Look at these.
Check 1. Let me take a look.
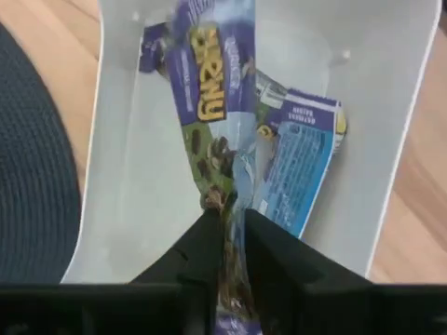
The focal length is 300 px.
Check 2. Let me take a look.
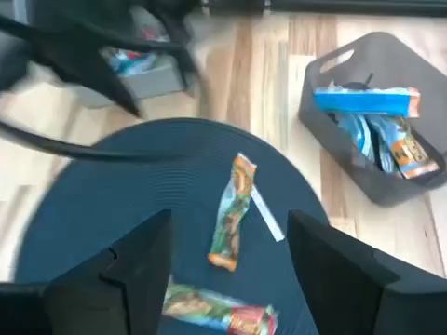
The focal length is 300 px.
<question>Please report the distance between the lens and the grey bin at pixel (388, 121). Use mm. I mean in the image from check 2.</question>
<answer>374 mm</answer>
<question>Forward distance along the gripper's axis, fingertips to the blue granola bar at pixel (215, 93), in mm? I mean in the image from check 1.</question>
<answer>13 mm</answer>
